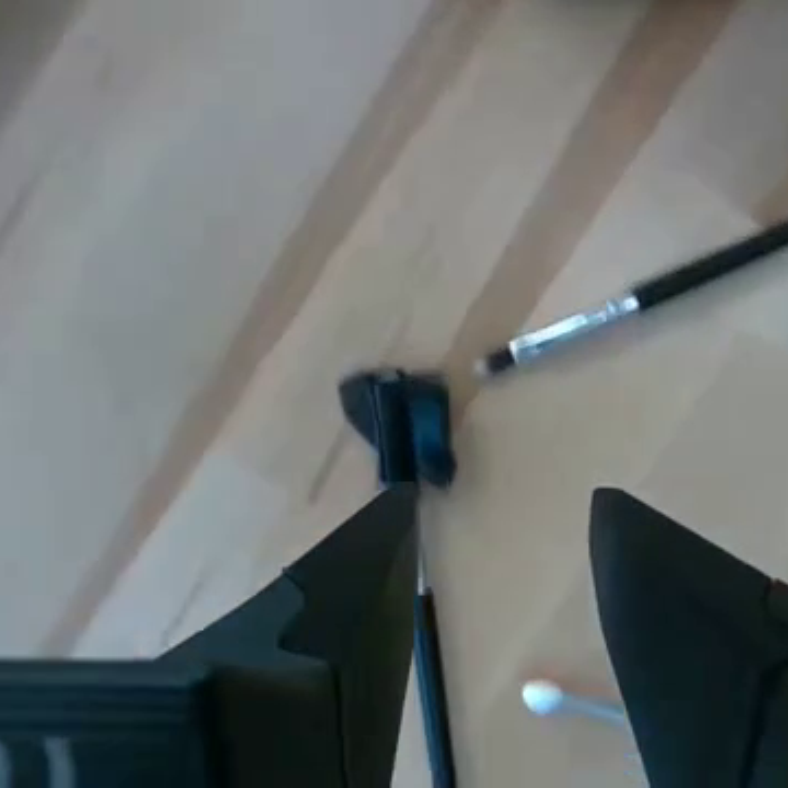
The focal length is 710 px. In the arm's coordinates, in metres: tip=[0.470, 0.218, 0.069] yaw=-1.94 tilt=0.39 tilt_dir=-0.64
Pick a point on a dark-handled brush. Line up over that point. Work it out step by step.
Dark-handled brush: pixel (655, 292)
Going straight down, the gripper lands at: (476, 490)
Gap right in the image ≈ 0.040 m
Gap up in the image ≈ 0.044 m
Image right, in the arm's axes = (cos(yaw), sin(yaw)) = (cos(-1.94), sin(-1.94)) = (-0.361, -0.933)
Image up, in the arm's axes = (-sin(yaw), cos(yaw)) = (0.933, -0.361)
Move = gap right × image right + gap up × image up = 0.040 × (-0.361, -0.933) + 0.044 × (0.933, -0.361) = (0.027, -0.053) m
Goal = tip + move = (0.470, 0.218) + (0.027, -0.053) = (0.497, 0.165) m
Distance to move = √(0.027² + (-0.053)²) = 0.059 m
Lined up already (within 0.02 m)? 0.059 ≥ 0.02, so no
